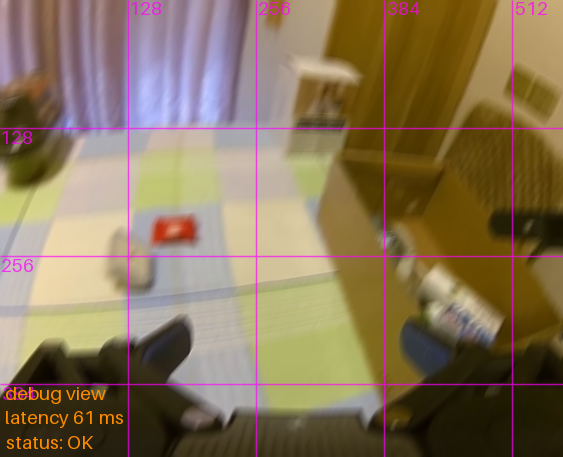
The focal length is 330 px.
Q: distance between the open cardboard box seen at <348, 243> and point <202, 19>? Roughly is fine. ~1.31 m
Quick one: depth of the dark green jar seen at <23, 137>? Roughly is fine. ~0.43 m
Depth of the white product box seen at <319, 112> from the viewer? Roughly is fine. ~0.63 m
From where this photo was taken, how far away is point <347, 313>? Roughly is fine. ~0.42 m
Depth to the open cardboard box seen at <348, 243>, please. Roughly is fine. ~0.42 m
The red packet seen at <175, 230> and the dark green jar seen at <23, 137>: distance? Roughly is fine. ~0.34 m
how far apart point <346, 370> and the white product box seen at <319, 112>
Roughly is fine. ~0.48 m
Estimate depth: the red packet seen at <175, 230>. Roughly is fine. ~0.46 m
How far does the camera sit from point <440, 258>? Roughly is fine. ~0.53 m
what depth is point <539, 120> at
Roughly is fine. ~0.65 m
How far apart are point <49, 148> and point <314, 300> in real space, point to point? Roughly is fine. ~0.56 m
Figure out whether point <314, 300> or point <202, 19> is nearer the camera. point <314, 300>
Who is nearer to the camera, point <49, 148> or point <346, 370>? point <346, 370>
